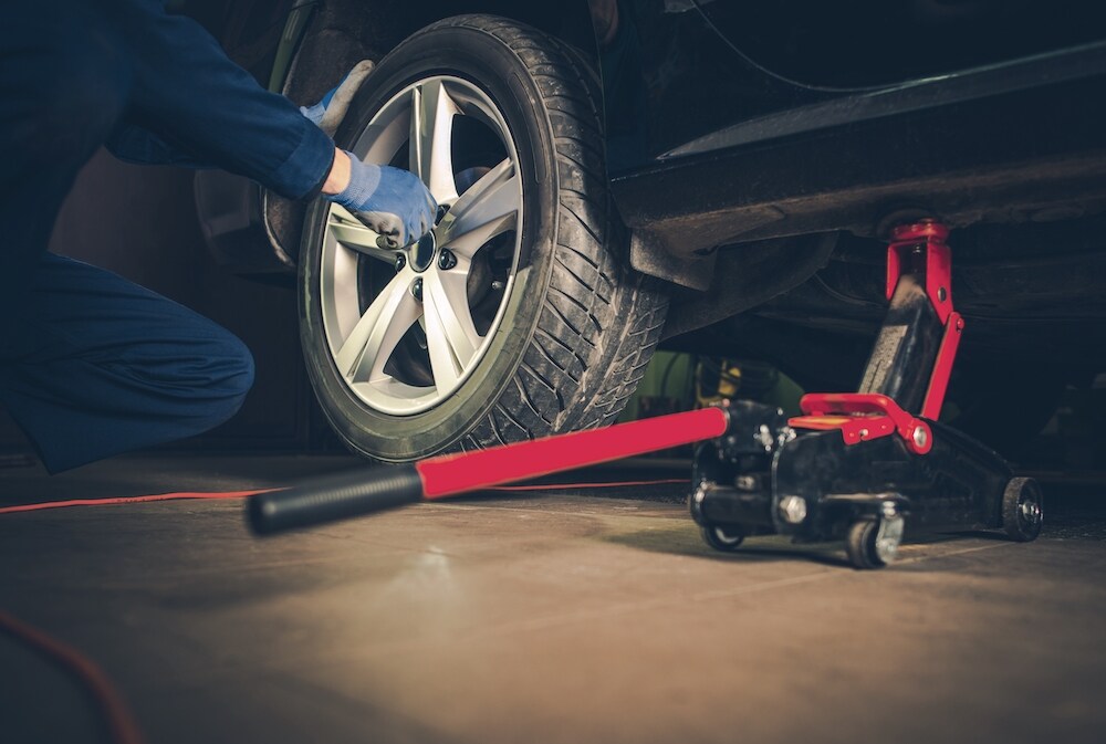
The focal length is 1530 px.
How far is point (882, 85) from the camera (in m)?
1.67
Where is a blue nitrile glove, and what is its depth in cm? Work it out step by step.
Pixel: (388, 202)
Opposite edges: (350, 176), (429, 230)
Span in the image = √((429 - 350)² + (230 - 176)²) = 96 px
Actual span ≈ 12.0 cm
Distance from the camera = focal length × actual span / span in the image = 1530 × 12.0 / 96 = 191.2 cm
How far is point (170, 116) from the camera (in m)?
1.69
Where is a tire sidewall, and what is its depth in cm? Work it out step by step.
Pixel: (531, 264)
Opposite edges: (398, 460), (488, 35)
Span in the image = √((488 - 398)² + (460 - 35)²) = 434 px
Actual span ≈ 59.6 cm
Distance from the camera = focal length × actual span / span in the image = 1530 × 59.6 / 434 = 210.1 cm
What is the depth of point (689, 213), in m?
1.87
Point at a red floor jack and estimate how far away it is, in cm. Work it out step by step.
Pixel: (769, 448)
Opposite edges: (249, 514), (1034, 481)
Span in the image = √((1034 - 249)² + (514 - 481)²) = 786 px
Actual span ≈ 86.0 cm
Distance from the camera = focal length × actual span / span in the image = 1530 × 86.0 / 786 = 167.4 cm
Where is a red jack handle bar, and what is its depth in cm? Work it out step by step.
Pixel: (476, 470)
Opposite edges: (250, 516), (728, 420)
Span in the image = √((728 - 250)² + (516 - 420)²) = 488 px
Actual span ≈ 46.9 cm
Distance from the camera = focal length × actual span / span in the image = 1530 × 46.9 / 488 = 147.0 cm
